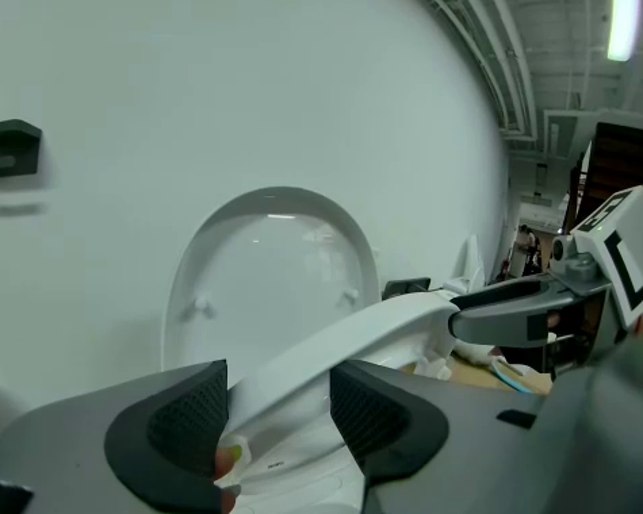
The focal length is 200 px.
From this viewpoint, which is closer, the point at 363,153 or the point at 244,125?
the point at 244,125

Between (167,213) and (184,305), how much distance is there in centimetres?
26.7

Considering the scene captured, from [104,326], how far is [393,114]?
118.3 centimetres

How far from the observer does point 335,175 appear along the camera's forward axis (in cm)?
61.8

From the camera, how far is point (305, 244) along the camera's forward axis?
324mm

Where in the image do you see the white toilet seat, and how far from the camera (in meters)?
(321, 352), 0.092 meters

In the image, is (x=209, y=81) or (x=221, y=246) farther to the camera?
(x=209, y=81)

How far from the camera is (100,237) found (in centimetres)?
27.4

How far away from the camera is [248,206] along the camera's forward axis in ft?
0.841

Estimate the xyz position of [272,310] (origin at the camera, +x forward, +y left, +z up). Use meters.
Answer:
(0.299, 0.073, -0.083)

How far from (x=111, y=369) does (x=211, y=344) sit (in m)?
0.430

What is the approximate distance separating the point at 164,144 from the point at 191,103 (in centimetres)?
11.3

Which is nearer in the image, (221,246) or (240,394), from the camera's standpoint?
(240,394)

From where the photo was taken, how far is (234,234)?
25.9 cm

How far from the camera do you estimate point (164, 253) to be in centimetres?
37.1

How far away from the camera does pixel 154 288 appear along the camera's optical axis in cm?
37.0

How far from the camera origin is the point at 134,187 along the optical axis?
0.301 metres

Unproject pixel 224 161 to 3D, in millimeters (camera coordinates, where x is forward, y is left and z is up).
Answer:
(411, 218, 226)
